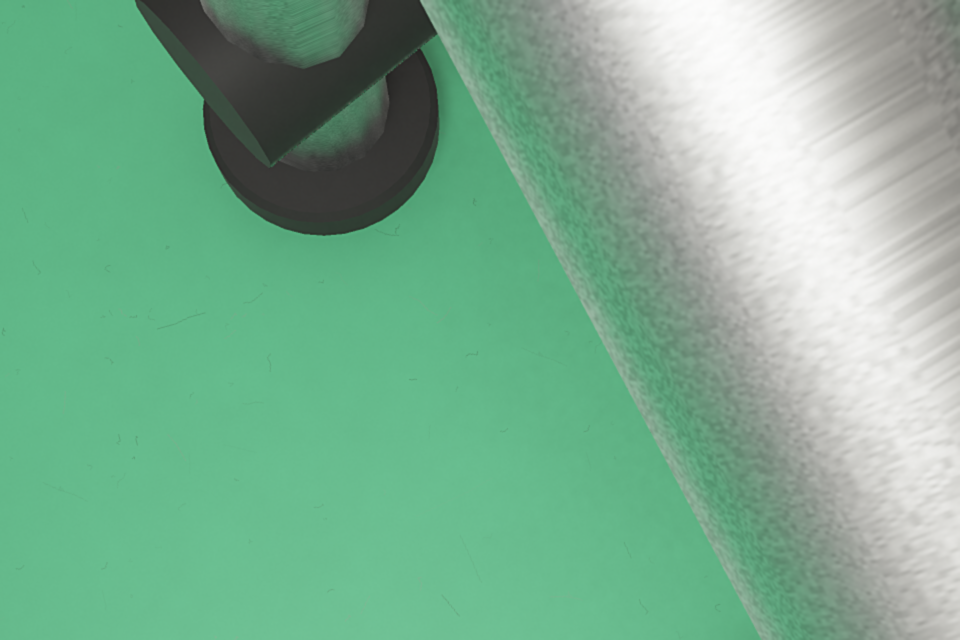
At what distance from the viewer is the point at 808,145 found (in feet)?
0.631

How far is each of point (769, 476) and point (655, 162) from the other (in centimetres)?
4.5

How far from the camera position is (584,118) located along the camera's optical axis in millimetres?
201

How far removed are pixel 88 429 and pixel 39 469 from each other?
3.1cm

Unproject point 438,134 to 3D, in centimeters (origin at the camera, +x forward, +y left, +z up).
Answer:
(84.0, 2.2, 9.7)

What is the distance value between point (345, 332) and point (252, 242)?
68mm

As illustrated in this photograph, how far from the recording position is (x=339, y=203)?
0.804 m

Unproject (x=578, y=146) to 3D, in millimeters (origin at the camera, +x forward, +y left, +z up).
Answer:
(203, -12, 22)

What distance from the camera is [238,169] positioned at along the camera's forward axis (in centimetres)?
80.7

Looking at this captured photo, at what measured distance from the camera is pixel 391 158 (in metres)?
0.809

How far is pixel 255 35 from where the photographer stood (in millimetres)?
615

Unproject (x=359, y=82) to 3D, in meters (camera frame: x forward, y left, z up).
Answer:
(0.681, 0.051, 0.101)

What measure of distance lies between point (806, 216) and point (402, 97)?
63.3 cm

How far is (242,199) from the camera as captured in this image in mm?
824

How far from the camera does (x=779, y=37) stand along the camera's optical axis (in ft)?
0.623

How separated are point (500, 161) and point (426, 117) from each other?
5.3cm

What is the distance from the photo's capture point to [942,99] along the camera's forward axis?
0.196 m

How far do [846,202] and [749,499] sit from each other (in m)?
0.045
